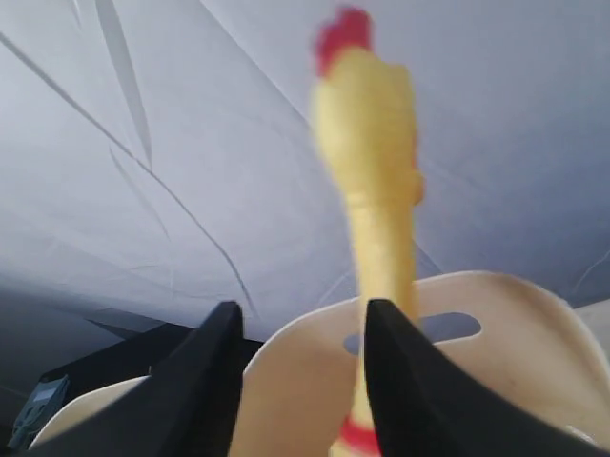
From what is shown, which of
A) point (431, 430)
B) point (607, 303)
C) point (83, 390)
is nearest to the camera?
point (431, 430)

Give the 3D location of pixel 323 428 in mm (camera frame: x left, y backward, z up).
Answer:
(-11, -271, -126)

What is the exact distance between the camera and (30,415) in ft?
3.242

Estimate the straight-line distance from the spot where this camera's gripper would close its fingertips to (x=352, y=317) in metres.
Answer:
0.136

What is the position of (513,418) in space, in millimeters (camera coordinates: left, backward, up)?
(-29, -67, -29)

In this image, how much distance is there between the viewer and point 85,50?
330 mm

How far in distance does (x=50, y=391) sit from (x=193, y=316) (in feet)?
1.989

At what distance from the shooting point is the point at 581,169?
1.266 feet

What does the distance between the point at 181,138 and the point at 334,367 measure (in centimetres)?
22.2

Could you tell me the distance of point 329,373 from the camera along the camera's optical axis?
0.893ft

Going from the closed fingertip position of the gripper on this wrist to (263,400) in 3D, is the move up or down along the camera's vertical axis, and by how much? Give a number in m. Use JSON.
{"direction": "down", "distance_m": 0.071}

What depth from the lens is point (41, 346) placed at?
1.027 meters

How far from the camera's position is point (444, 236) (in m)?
0.462

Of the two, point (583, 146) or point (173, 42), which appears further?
point (583, 146)

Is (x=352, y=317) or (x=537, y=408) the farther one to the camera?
(x=352, y=317)

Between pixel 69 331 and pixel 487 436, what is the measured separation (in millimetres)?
1075

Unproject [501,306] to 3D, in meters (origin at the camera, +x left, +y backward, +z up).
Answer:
(-0.089, -0.212, -0.044)

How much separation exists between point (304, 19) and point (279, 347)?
20.5cm

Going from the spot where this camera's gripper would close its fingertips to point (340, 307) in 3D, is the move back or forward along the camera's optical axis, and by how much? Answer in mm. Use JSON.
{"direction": "forward", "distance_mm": 130}

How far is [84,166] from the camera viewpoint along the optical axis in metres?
0.415

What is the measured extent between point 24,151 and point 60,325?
67.0 cm

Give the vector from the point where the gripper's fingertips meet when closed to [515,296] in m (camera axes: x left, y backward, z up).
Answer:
(-0.090, -0.081, -0.005)

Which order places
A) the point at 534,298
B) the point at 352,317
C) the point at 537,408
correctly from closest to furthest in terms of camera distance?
the point at 534,298
the point at 537,408
the point at 352,317

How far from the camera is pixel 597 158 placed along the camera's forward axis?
375 millimetres

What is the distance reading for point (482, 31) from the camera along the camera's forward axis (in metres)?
0.305

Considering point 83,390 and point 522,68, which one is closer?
point 522,68

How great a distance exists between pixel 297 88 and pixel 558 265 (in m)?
0.329
